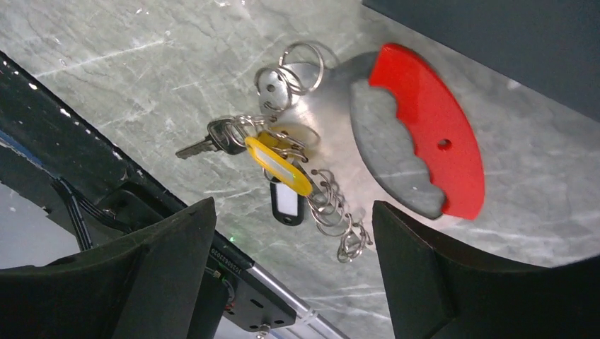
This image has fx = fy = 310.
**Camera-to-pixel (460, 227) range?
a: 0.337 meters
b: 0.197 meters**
b

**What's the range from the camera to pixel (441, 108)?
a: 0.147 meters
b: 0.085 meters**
a

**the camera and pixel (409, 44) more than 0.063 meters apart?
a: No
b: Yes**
b

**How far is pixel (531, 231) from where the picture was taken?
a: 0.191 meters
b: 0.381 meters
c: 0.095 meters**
a

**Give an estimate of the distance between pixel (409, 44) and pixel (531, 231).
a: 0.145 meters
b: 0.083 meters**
a

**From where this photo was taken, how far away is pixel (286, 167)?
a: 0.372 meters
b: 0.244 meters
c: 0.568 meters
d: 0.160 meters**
d

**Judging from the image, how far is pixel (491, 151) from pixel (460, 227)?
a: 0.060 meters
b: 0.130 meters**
a

